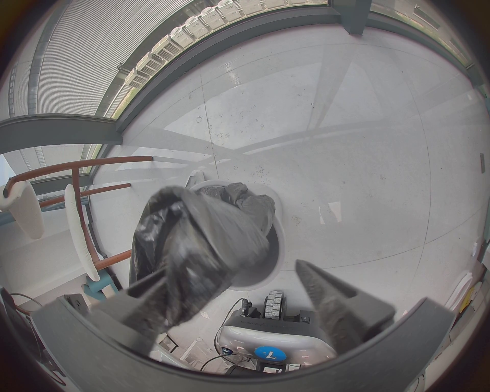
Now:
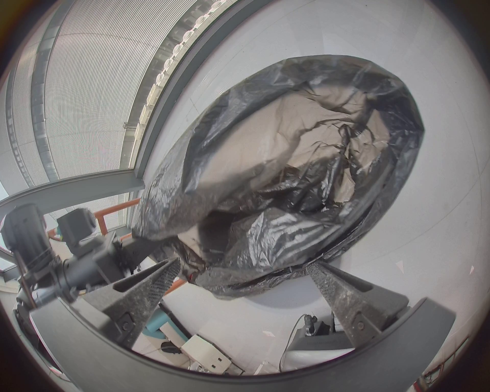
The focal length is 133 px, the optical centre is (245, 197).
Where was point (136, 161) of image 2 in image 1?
[122, 113]
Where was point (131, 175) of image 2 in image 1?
[112, 127]
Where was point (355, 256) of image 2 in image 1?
[293, 263]
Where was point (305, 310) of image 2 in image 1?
[243, 295]
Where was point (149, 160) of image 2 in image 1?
[136, 117]
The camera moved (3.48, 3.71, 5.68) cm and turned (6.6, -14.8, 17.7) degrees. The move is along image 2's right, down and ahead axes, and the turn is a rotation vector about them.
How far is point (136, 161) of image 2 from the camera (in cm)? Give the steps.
Same point in image 1: (122, 113)
Lens distortion: too large to triangulate
Depth by eye ≈ 75.3 cm
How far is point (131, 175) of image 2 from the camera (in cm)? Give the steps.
Same point in image 1: (112, 127)
Lens distortion: too large to triangulate
Depth by eye ≈ 81.3 cm
